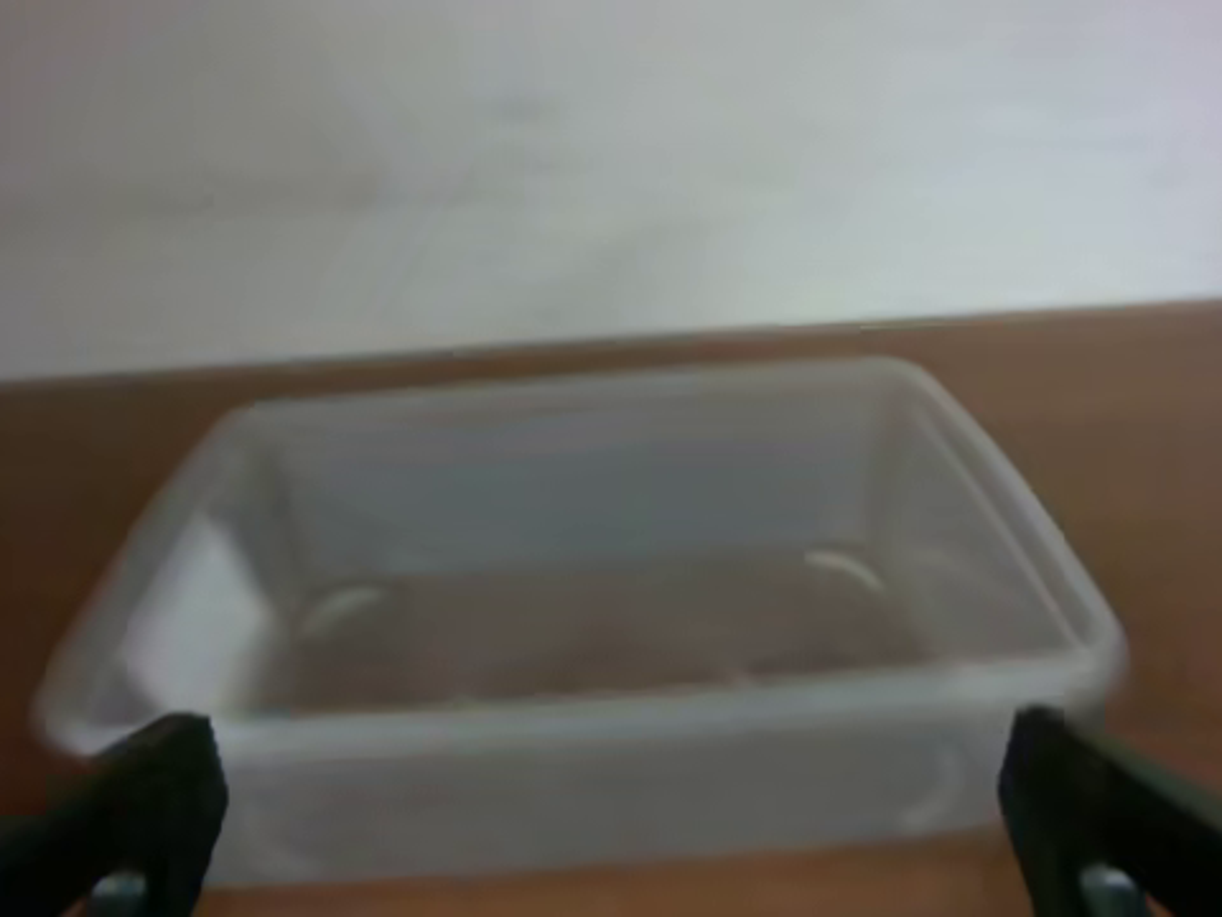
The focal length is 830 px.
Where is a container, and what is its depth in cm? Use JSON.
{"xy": [635, 615], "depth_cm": 39.2}
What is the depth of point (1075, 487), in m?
0.455
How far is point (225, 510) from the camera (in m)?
0.352
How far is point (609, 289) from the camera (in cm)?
62.1
